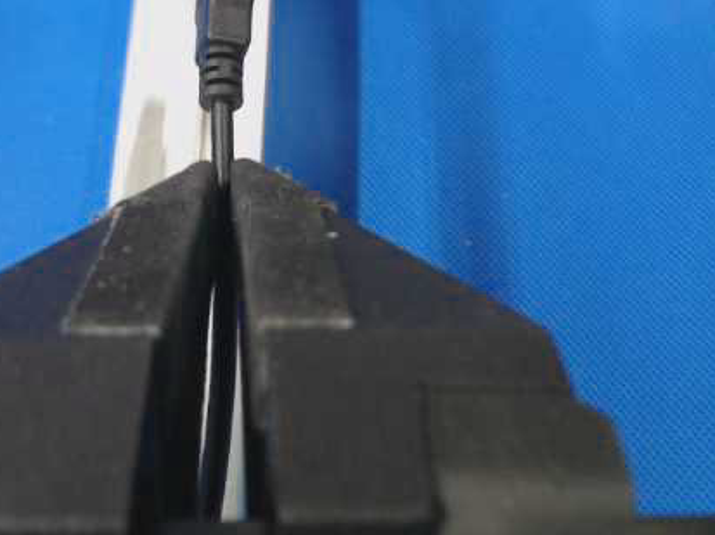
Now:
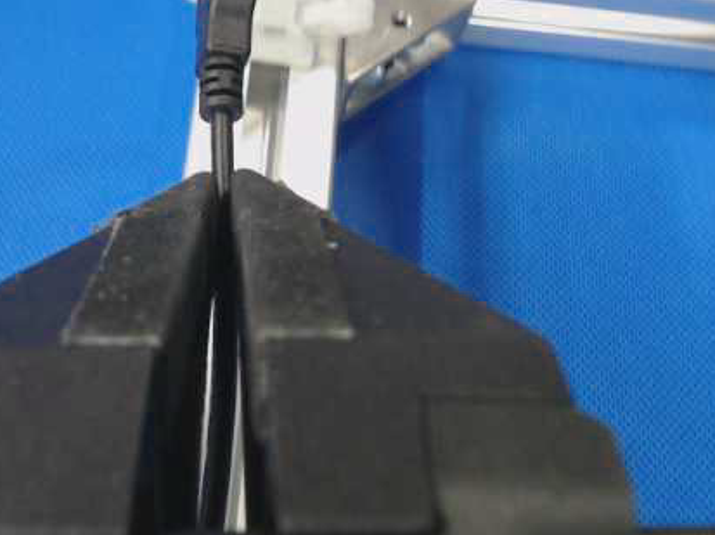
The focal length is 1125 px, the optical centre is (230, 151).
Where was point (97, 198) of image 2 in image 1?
[61, 6]
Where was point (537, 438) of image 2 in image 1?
on the gripper
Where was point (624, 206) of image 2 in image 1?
out of view
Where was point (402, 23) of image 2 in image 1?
out of view
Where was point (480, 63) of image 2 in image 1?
out of view
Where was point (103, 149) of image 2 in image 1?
out of view
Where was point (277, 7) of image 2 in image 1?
out of view
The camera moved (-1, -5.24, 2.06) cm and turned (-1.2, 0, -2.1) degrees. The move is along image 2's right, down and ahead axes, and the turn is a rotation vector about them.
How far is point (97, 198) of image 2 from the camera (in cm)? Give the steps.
In image 1: (61, 6)
Lens distortion: small
Without the rotation = (61, 6) rotated by (1.2, 0, 2.1) degrees = (66, -24)
Parallax in y = -24 - 198 = -222 px
Pixels from centre = -24 - 151 = -175 px
Depth = (focal length · move down - pixels from centre · move ahead) / parallax = (1125 · (-5.24) - (-175) · 2.06) / (-222) = (-5895 - (-360.5)) / (-222) = -5534.5 / (-222) = 24.9 cm
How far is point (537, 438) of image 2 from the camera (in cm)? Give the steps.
In image 1: it moves with the camera, so can't triangulate
Depth ≈ 7.3 cm
